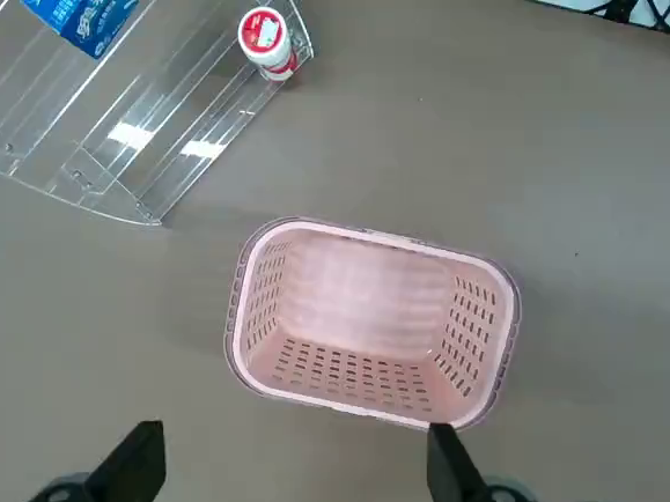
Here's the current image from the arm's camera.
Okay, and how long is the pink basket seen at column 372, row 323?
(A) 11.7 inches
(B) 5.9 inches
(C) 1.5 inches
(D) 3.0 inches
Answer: (A) 11.7 inches
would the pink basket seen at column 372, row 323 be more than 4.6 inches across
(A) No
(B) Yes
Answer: (B) Yes
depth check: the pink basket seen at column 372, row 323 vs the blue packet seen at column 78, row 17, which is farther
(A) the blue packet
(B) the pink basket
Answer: (B) the pink basket
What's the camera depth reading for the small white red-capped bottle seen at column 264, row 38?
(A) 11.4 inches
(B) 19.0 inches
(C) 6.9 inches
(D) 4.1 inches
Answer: (B) 19.0 inches
